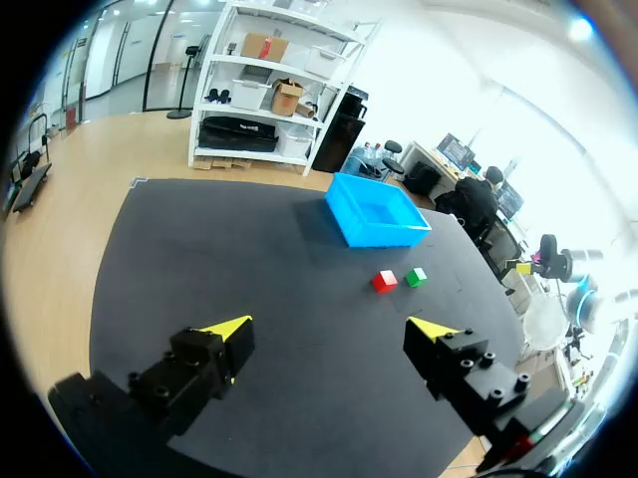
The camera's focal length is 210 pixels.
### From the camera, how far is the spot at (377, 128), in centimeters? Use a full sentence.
Looking through the camera, the spot at (377, 128) is about 224.7cm away.

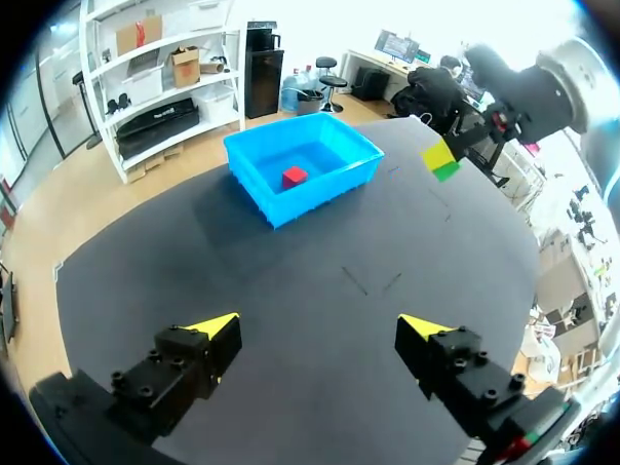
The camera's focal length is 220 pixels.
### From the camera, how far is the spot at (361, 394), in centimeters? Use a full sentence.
Looking through the camera, the spot at (361, 394) is about 20.0cm away.

